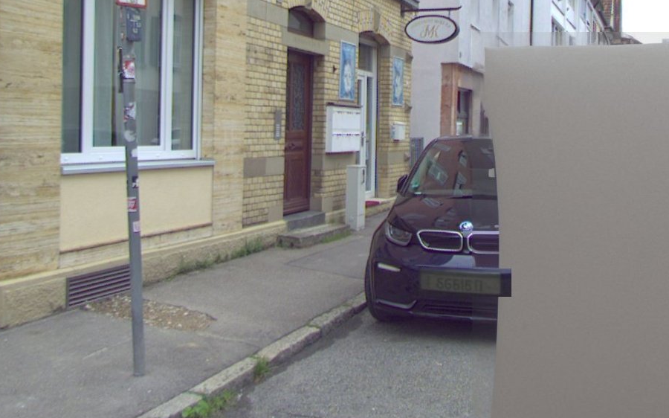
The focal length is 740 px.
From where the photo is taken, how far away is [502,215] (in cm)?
577

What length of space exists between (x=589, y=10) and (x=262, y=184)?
122 ft

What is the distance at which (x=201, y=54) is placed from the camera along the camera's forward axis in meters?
8.03

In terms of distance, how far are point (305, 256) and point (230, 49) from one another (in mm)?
2470

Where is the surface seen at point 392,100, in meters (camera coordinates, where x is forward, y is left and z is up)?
(13.34, -1.05, 1.89)

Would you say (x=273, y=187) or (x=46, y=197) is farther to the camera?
(x=273, y=187)

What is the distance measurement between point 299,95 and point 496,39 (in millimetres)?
11949

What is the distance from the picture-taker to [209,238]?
8024 mm

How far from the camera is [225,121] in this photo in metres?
8.23

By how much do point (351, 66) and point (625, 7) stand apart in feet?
254

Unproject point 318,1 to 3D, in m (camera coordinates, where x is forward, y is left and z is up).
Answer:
(10.23, 0.23, 2.82)

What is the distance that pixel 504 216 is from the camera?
18.7 feet

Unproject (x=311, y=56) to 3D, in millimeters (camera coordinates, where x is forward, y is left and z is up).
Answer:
(10654, 339, 2154)

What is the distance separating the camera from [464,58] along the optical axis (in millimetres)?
17291

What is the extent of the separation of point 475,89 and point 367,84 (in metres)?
6.94

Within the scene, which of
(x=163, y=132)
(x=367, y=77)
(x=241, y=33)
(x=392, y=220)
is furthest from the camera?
(x=367, y=77)

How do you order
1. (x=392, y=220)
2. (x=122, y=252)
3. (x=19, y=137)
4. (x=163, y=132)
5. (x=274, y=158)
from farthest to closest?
(x=274, y=158)
(x=163, y=132)
(x=122, y=252)
(x=392, y=220)
(x=19, y=137)

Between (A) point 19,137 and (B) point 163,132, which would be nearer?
(A) point 19,137

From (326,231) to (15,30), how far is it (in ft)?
17.7

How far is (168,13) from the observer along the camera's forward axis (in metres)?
7.52

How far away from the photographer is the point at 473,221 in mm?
5773

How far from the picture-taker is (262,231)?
359 inches

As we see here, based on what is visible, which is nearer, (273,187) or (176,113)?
(176,113)
